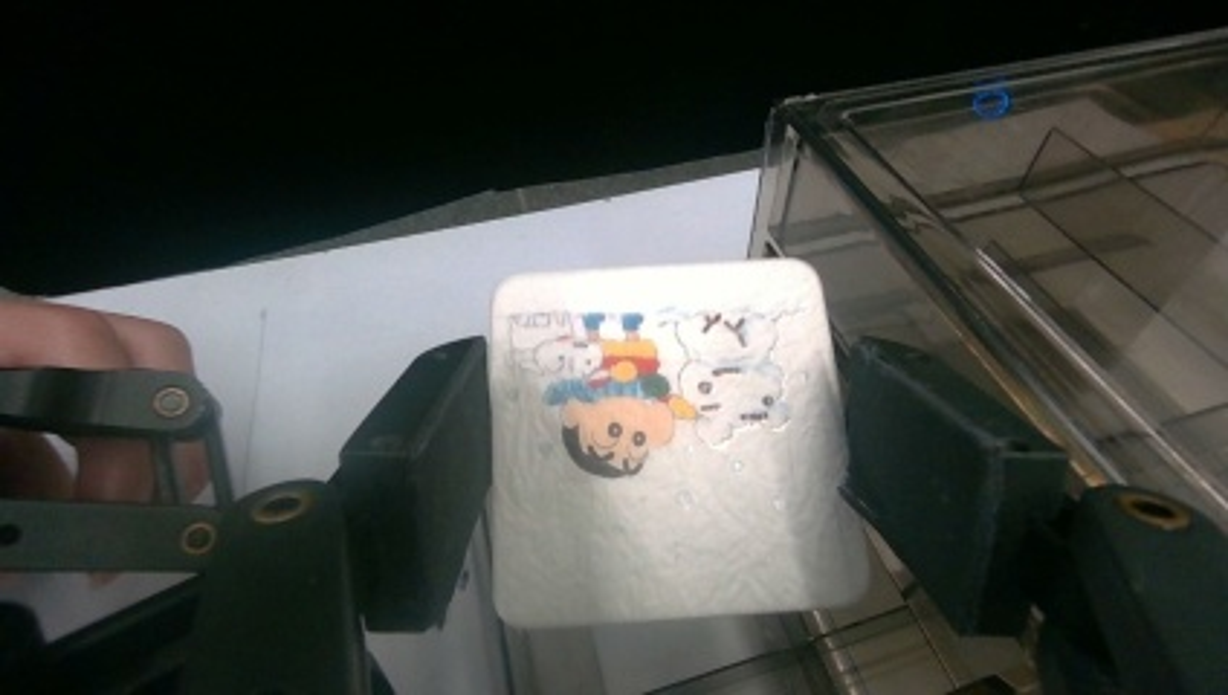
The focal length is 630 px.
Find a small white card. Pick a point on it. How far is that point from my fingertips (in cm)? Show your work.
Where the fingertips would meet: at (662, 395), depth ≈ 11.2 cm
Small white card: at (670, 514), depth ≈ 8.6 cm
Forward = object depth − fingertip depth = 8.6 − 11.2 = -2.6 cm
Right of the fingertips ≈ -0.1 cm
Down from the fingertips ≈ 1.4 cm
Total distance = √(forward² + right² + down²) = √((-2.6)² + (-0.1)² + 1.4²) = 3.0 cm
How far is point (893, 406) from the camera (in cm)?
8.1
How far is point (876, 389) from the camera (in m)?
0.084
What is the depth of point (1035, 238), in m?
0.169
